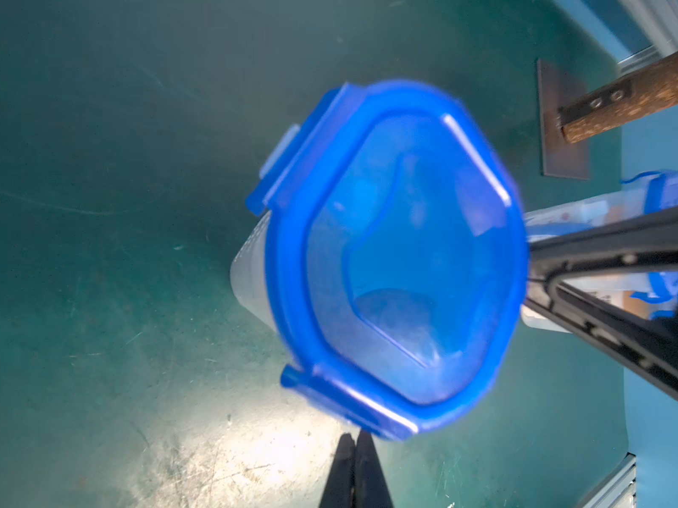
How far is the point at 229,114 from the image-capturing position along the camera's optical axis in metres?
0.191

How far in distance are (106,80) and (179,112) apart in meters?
0.034

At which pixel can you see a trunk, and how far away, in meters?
(667,82), 0.303 meters

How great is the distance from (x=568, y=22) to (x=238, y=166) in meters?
0.517

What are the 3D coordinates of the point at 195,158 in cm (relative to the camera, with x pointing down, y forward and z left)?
(-5.3, 18.1, 8.6)

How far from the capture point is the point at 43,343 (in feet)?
0.476

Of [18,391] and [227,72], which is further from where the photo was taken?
[227,72]

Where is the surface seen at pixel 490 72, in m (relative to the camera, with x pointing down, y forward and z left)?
(-0.188, 0.322, -0.170)

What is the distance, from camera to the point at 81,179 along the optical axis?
0.157 meters

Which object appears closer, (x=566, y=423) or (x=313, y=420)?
(x=313, y=420)

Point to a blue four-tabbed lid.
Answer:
[397,260]

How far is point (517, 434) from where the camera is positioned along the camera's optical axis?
0.329 metres

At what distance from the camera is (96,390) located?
0.153 m

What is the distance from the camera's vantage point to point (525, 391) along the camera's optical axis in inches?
13.34

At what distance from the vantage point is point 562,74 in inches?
15.61

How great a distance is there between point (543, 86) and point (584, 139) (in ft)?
0.425

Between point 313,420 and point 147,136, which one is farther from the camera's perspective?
point 313,420

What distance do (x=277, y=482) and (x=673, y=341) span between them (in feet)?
0.730

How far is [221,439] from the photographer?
0.178 metres
